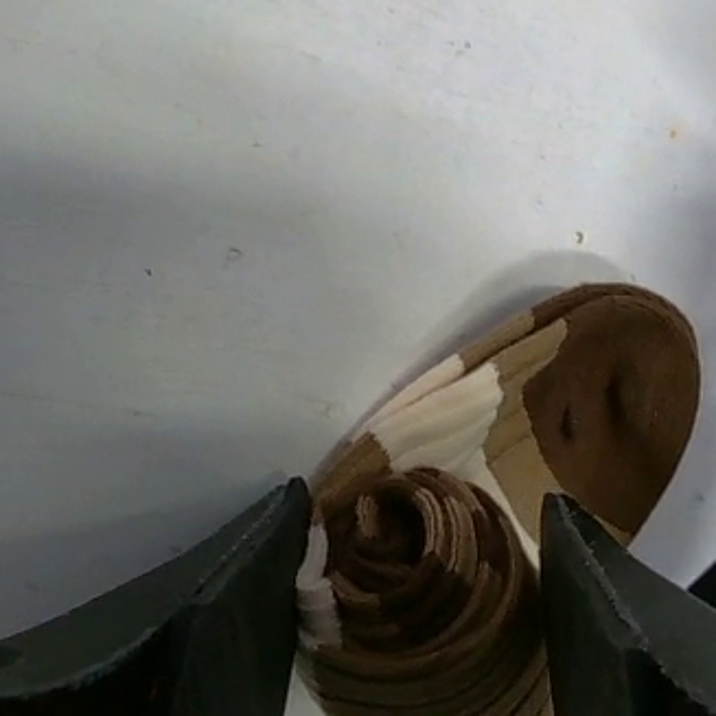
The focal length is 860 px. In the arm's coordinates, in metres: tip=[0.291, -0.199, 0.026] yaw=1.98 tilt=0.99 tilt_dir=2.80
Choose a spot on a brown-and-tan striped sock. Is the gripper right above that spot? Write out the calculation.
Brown-and-tan striped sock: pixel (572, 401)
Going straight down, the gripper lands at: (420, 508)
Gap right in the image ≈ 0.050 m
Gap up in the image ≈ 0.011 m
Image right, in the arm's axes = (cos(yaw), sin(yaw)) = (cos(1.98), sin(1.98)) = (-0.398, 0.917)
Image up, in the arm's axes = (-sin(yaw), cos(yaw)) = (-0.917, -0.398)
Move = gap right × image right + gap up × image up = 0.050 × (-0.398, 0.917) + 0.011 × (-0.917, -0.398) = (-0.030, 0.041) m
New position = tip + move = (0.291, -0.199) + (-0.030, 0.041) = (0.261, -0.158) m
Length of the move = √((-0.030)² + 0.041²) = 0.051 m
Lined up (within 0.02 m)? 0.051 ≥ 0.02, so no
